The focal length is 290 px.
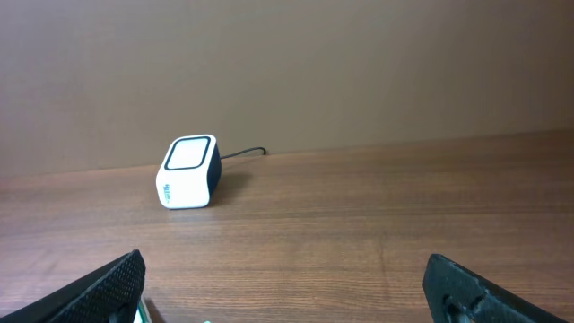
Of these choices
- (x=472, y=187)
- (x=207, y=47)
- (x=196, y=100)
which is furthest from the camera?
(x=196, y=100)

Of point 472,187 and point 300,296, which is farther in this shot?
point 472,187

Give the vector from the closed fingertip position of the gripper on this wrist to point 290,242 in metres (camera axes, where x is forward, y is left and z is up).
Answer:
(0.289, -0.008, -0.074)

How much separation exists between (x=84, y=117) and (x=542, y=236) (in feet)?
2.749

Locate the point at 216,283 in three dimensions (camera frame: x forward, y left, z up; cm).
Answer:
(33.5, 7.8, -14.3)

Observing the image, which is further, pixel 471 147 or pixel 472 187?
pixel 471 147

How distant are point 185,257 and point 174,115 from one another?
1.171 ft

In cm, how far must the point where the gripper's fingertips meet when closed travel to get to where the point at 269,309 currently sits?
23.2

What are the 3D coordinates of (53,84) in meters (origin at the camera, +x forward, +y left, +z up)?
(0.626, 0.502, 0.165)

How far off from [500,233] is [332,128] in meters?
0.351

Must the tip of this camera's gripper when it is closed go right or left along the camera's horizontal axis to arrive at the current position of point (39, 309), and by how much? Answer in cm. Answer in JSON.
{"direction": "left", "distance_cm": 5.0}

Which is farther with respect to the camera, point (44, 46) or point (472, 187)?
point (44, 46)

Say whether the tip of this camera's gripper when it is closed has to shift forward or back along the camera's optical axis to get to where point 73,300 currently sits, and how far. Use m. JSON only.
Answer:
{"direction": "back", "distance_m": 0.031}

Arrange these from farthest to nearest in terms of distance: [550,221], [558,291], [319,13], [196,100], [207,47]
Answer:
[196,100] → [207,47] → [319,13] → [550,221] → [558,291]

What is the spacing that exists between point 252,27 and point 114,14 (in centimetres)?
26.8

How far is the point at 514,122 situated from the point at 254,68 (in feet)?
1.749

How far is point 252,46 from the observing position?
0.558 metres

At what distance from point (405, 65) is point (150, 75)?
0.511 m

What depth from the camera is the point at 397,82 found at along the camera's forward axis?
1.856 ft

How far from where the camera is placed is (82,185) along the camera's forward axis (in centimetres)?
63.8

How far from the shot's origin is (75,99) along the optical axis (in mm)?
637

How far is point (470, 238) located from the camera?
1.135 feet

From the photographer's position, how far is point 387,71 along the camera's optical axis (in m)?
0.558

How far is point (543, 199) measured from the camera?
391 mm

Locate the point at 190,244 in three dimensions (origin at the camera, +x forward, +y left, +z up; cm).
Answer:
(40.8, 13.2, -11.8)

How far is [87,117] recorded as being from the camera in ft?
2.147

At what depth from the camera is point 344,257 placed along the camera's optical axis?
0.348 meters
